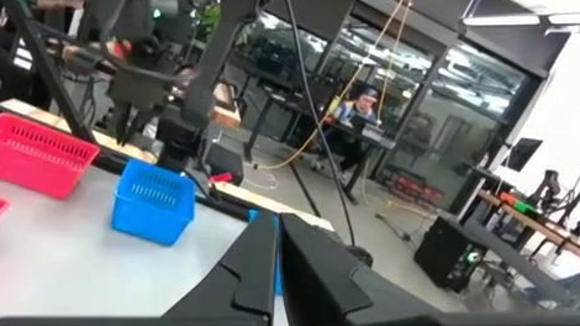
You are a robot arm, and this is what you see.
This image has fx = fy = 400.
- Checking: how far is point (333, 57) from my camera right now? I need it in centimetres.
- around 435 centimetres
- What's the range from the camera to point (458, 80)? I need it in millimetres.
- around 4659 millimetres
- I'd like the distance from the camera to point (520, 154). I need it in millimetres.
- around 3915 millimetres
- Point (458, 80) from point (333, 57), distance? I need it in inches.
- around 57 inches
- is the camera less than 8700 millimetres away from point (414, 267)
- yes
